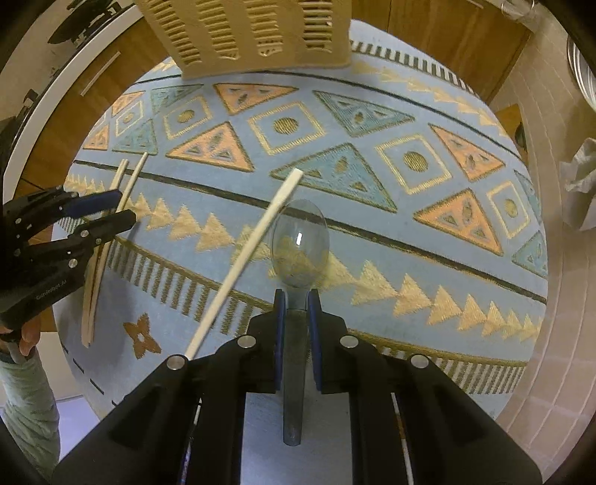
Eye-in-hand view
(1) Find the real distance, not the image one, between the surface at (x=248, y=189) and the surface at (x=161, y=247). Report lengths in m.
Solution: The distance is about 0.081 meters.
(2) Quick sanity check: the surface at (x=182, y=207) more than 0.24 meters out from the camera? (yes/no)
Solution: no
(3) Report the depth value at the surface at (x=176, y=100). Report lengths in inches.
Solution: Its depth is about 7.3 inches.
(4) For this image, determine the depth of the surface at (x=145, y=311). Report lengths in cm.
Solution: The depth is 14.8 centimeters.
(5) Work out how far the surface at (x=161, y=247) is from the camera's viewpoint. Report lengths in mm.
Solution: 156 millimeters.
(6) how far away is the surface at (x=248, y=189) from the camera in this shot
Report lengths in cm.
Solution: Roughly 15.6 centimeters from the viewpoint.
